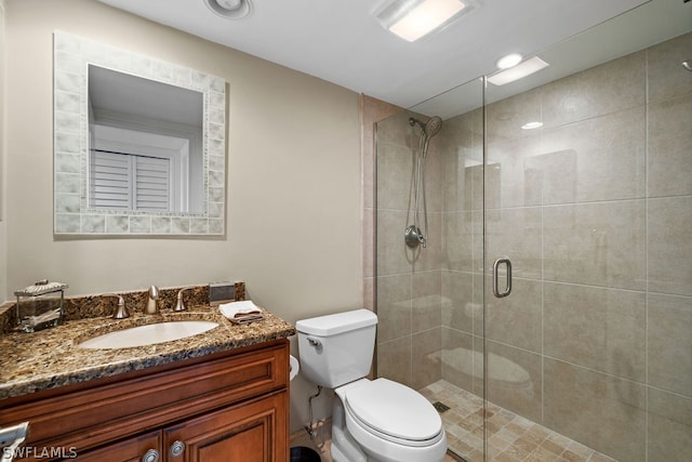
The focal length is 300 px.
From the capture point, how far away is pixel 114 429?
854mm

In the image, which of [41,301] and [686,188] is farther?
[686,188]

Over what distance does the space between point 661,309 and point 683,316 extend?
8cm

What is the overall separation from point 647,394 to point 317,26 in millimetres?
2414

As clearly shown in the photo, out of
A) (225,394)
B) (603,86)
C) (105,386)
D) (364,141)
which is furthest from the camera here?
(364,141)

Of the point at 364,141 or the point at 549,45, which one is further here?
the point at 364,141

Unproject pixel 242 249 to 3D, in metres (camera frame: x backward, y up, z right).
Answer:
(-1.64, -0.10, -0.56)

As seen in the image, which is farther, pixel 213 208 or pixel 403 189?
pixel 403 189

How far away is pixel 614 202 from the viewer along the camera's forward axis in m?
1.54

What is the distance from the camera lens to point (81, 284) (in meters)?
1.27

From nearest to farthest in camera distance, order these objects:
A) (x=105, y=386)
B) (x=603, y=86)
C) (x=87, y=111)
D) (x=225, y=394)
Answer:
(x=105, y=386)
(x=225, y=394)
(x=87, y=111)
(x=603, y=86)

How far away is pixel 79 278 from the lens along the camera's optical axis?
1263mm

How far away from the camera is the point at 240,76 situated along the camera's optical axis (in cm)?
164

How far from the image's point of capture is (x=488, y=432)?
5.87 ft

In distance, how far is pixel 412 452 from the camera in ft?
4.03

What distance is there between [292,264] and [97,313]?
908 mm

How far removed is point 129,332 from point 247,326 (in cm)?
47

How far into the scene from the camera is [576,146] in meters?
1.66

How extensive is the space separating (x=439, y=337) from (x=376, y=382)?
1.84 feet

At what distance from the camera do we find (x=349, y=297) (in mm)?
2053

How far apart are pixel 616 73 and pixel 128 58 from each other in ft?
7.66

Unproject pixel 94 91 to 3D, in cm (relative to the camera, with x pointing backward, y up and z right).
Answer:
(-130, 60, -107)

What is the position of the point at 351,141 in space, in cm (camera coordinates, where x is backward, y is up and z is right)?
(-206, 61, 4)
